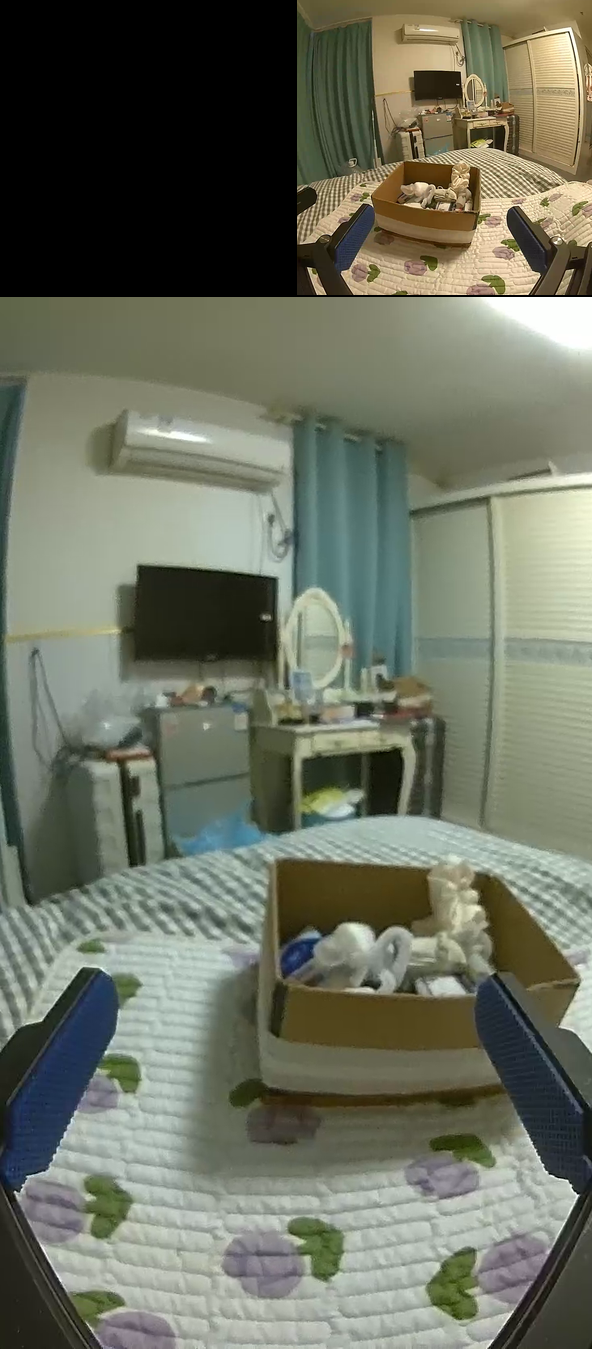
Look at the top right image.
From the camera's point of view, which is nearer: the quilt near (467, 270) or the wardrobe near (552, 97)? the quilt
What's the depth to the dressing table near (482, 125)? 7.0 ft
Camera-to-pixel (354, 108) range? 6.2 ft
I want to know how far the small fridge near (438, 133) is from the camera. 6.5 ft
